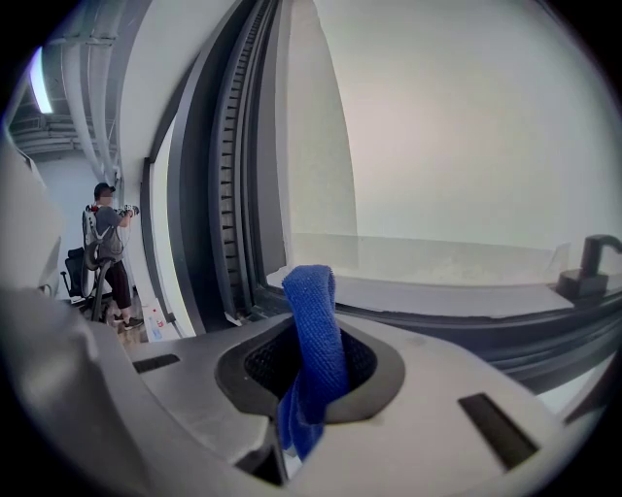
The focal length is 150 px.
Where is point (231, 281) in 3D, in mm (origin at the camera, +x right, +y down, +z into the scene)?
(-82, 37, 134)

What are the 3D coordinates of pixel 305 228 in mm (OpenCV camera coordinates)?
(-9, -19, 177)

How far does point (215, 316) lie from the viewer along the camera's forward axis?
0.142 m

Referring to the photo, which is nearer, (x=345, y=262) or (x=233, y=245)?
(x=233, y=245)

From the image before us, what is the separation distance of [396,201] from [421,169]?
0.131 feet

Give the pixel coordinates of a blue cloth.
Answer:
(314,334)

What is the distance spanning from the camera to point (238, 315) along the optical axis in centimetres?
13.7

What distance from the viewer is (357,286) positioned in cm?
13.5

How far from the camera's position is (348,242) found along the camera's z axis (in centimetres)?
15.5

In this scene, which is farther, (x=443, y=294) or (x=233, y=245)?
(x=233, y=245)

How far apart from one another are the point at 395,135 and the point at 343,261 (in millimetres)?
143

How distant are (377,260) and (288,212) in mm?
121

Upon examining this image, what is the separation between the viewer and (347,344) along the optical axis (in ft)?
0.204

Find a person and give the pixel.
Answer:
(106,247)

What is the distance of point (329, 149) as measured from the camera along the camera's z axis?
0.484ft

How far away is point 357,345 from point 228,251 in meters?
0.133

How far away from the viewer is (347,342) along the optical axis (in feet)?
0.205

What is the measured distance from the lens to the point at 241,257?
0.460 feet
